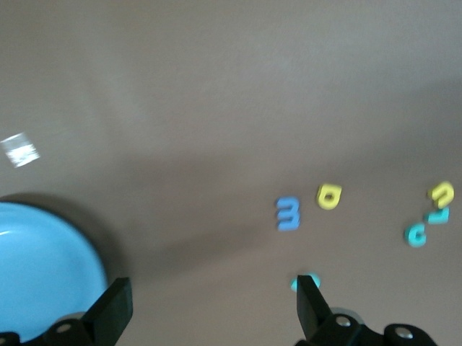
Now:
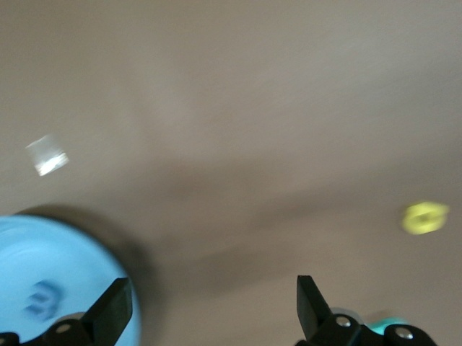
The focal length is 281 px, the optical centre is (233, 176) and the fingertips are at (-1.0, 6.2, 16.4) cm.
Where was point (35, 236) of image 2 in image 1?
[14, 221]
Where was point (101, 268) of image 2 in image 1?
[77, 249]
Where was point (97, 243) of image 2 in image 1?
[71, 227]
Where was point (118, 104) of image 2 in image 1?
[82, 106]
